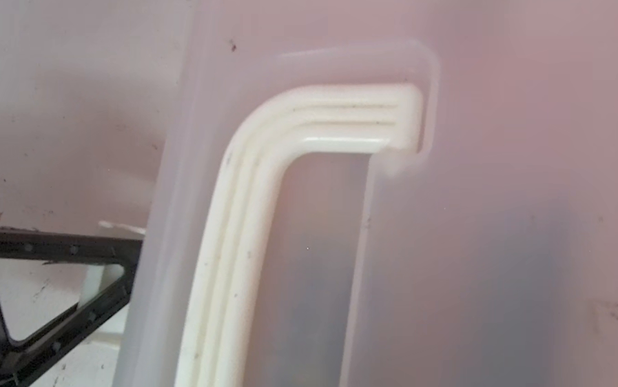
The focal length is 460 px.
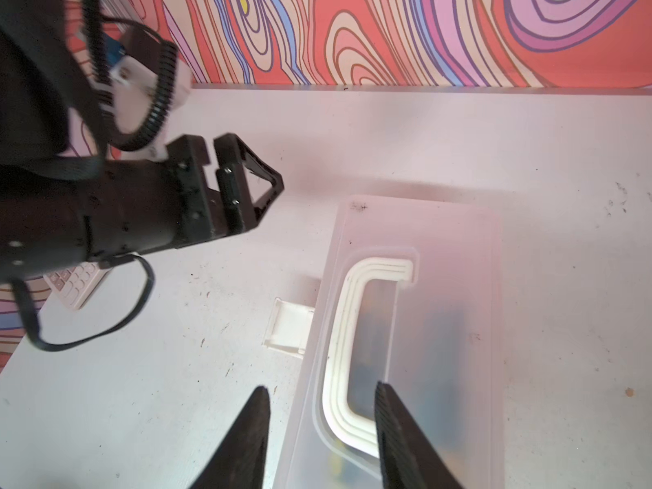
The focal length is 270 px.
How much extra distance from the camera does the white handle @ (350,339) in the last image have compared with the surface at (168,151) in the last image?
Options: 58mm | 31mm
31mm
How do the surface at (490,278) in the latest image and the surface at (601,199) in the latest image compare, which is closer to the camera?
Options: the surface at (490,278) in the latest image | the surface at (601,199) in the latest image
the surface at (490,278) in the latest image
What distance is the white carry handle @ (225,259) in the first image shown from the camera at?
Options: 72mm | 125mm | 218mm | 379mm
125mm
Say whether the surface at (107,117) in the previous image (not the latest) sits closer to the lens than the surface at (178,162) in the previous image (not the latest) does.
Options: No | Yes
No
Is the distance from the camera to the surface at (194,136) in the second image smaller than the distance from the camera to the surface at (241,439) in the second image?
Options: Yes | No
No
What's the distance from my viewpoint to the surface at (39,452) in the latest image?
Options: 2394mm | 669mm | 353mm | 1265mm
353mm
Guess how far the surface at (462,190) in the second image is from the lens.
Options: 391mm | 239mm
391mm
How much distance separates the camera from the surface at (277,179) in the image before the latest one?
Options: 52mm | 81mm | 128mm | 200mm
128mm
